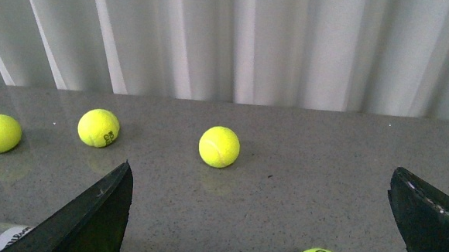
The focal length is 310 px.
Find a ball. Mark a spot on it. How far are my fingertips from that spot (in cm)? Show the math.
Where the fingertips would meet: at (255, 174), depth ≈ 10.0 cm
Ball: at (219, 143), depth ≈ 50.0 cm
Ahead = object depth − fingertip depth = 50.0 − 10.0 = 40.0 cm
Right of the fingertips ≈ -2.6 cm
Down from the fingertips ≈ 4.0 cm
Total distance = √(ahead² + right² + down²) = √(40.0² + (-2.6)² + 4.0²) = 40.3 cm
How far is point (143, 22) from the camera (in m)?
0.671
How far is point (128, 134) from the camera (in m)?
0.612
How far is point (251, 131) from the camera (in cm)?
62.5
